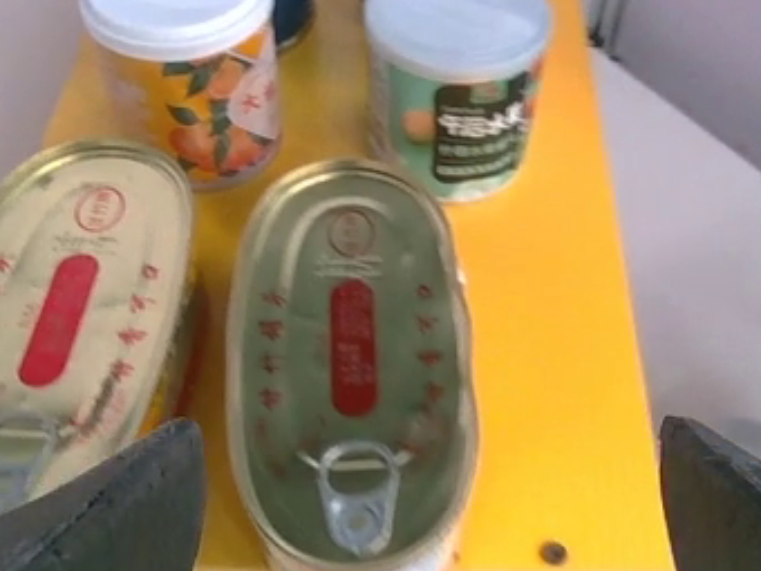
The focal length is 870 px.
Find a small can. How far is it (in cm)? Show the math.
Location: (350, 325)
Edge pixels: (227, 390), (471, 390)
Apparent size = 471 − 227 = 244 px
True size ≈ 6.9 cm
Distance = focal length × true size / apparent size = 870 × 6.9 / 244 = 24.6 cm
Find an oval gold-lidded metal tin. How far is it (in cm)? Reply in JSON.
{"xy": [57, 341], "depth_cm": 25.6}
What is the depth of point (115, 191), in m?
0.293
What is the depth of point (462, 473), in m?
0.236
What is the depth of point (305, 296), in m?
0.271
